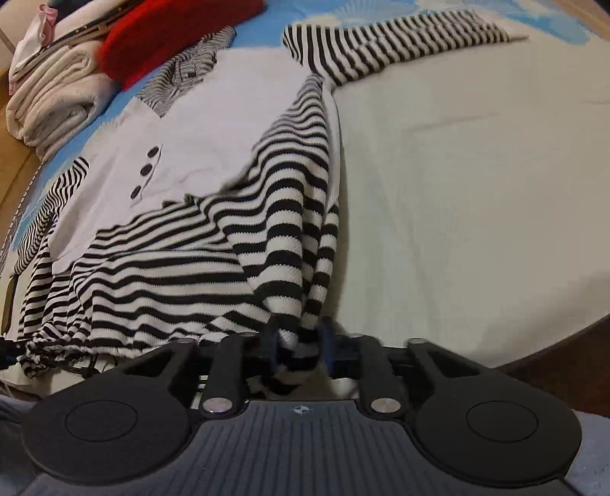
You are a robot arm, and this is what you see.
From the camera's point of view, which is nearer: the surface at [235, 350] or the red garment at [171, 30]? surface at [235, 350]
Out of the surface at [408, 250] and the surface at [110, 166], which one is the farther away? surface at [110, 166]
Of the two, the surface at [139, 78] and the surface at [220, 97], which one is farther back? surface at [139, 78]
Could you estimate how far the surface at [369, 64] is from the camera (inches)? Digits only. 11.7
